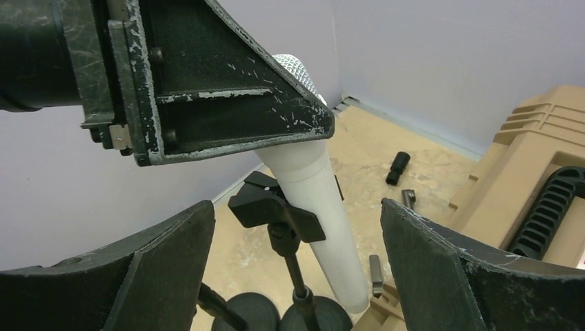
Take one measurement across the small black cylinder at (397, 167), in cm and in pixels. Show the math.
True size ≈ 7.3 cm
Edge pixels: (389, 184), (405, 152)
Size in pixels = √((405 - 389)² + (184 - 152)²) = 36 px
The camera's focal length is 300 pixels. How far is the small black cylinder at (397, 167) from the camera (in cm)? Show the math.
Depth = focal length · true size / size in pixels = 300 · 7.3 / 36 = 60.8 cm
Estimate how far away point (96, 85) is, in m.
0.105
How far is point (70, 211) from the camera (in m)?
0.524
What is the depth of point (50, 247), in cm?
53.0
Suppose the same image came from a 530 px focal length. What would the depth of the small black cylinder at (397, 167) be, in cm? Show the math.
Depth = focal length · true size / size in pixels = 530 · 7.3 / 36 = 107.5 cm
